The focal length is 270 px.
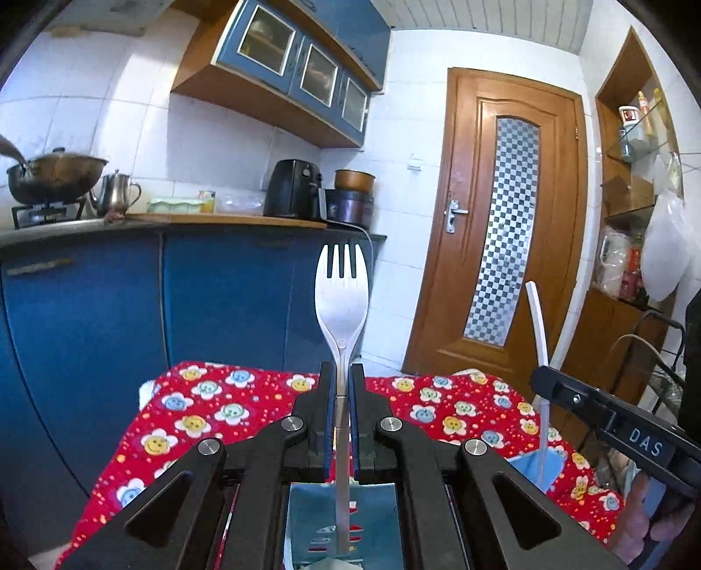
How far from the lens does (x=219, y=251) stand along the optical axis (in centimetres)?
61.2

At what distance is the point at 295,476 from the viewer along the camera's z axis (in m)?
0.068

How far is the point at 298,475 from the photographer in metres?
0.068

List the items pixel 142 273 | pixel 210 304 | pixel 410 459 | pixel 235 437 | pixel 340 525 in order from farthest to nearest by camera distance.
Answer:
pixel 210 304, pixel 142 273, pixel 235 437, pixel 340 525, pixel 410 459

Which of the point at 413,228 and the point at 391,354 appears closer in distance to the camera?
the point at 413,228

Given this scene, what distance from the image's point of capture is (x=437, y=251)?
139.3 centimetres

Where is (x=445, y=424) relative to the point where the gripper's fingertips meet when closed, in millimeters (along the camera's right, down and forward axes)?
(134, 130, 186)

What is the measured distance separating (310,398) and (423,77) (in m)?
1.873

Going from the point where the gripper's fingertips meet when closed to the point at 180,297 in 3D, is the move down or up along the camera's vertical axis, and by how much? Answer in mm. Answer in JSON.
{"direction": "up", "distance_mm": 41}

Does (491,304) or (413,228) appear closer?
(491,304)

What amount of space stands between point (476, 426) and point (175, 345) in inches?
25.19

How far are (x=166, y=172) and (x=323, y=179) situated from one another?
104.9 cm

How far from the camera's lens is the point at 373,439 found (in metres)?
0.075

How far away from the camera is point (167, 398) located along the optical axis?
0.876 ft

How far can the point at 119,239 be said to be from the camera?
0.372 m

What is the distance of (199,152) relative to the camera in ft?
2.955

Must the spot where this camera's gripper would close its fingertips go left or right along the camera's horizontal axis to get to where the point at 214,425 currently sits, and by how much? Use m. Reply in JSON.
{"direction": "left", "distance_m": 0.146}

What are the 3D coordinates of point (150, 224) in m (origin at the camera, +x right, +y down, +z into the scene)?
(-0.385, -0.151, 0.422)

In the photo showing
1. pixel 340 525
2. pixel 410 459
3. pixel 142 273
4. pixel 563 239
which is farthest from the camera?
pixel 563 239

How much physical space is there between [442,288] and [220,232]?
1.174 m

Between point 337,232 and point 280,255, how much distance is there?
34.6 centimetres

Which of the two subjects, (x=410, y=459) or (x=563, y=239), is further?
(x=563, y=239)

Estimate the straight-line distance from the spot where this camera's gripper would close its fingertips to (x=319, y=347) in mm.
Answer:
1112

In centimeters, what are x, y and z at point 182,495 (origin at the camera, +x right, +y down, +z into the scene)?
(-4.4, 5.3, 4.9)

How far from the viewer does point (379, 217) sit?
5.013 ft

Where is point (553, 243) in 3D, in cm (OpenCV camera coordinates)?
(109.8, -29.9, 109.2)

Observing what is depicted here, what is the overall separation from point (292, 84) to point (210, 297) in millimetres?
906
